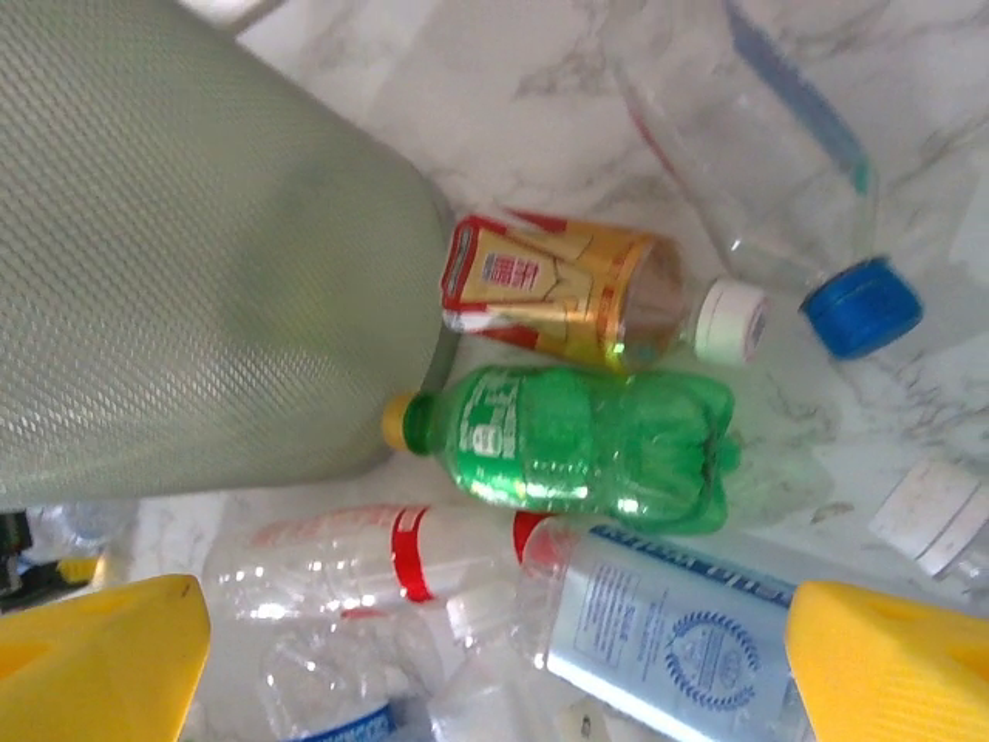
Relative to my fingertips, how far to the side is the blue label at pixel x=798, y=93?
=> right by 0.100 m
how much to nudge the hand left or right for the green bottle at pixel x=558, y=439
=> right by 0.022 m
Sighting down the gripper, is the yellow cap at pixel x=393, y=421 within 0.04 m of that line? (Y/N)
=> N
Per the end effector's camera, does it need to go up or down to point at the blue label at pixel x=798, y=93?
=> up
